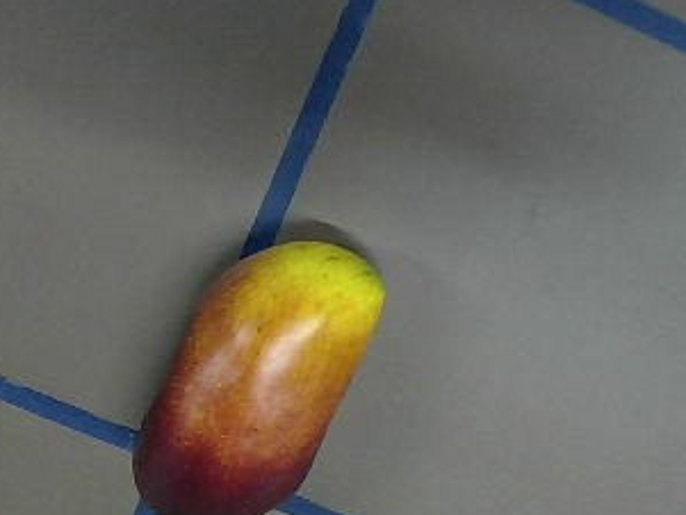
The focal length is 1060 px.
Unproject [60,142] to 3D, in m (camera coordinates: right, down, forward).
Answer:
(-0.098, -0.040, 0.387)

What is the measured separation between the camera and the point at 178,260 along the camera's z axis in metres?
0.394

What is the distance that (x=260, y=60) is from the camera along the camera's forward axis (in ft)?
1.213

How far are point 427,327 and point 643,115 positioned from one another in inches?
4.31

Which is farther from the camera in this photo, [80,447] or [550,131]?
[80,447]

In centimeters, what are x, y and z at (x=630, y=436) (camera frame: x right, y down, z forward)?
(10.8, 6.8, 38.9)

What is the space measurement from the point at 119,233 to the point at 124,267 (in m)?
0.013

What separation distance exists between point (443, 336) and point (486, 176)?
0.062m

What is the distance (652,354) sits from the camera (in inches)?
14.95

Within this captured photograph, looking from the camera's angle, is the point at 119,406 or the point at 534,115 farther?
the point at 119,406

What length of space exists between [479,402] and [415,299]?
4.7 centimetres

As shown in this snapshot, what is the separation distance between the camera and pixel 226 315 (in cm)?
36.9

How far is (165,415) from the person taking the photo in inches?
14.94

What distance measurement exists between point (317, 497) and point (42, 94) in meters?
0.179

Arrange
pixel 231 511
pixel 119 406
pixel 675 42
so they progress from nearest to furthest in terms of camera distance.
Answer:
pixel 675 42 < pixel 231 511 < pixel 119 406

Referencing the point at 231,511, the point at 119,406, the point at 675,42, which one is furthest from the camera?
the point at 119,406

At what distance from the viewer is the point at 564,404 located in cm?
38.9

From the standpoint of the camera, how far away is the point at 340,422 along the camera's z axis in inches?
15.84

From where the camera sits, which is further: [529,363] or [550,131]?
[529,363]

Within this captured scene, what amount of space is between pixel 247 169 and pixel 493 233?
90 millimetres

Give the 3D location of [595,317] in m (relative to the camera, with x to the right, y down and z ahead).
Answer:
(0.092, 0.022, 0.379)

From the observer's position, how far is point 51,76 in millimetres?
381

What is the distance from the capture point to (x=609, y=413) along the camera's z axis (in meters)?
0.388
